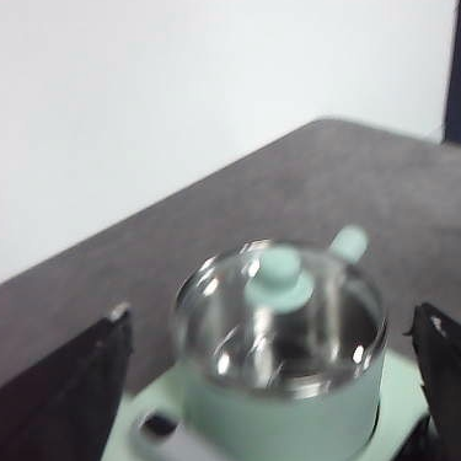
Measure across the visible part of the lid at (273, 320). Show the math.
Actual size ≈ 15.4 cm
Opposite edges: (175, 337), (381, 303)
Apparent size = √((381 − 175)² + (337 − 303)²) = 209 px
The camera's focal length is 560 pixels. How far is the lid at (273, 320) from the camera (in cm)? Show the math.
Distance from the camera = focal length × actual size ÷ apparent size = 560 × 15.4 ÷ 209 = 41.3 cm
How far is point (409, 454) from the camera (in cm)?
40.1
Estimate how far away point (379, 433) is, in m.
0.419
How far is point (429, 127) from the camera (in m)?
1.606
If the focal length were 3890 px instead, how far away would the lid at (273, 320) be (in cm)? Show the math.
Distance from the camera = focal length × actual size ÷ apparent size = 3890 × 15.4 ÷ 209 = 286.6 cm
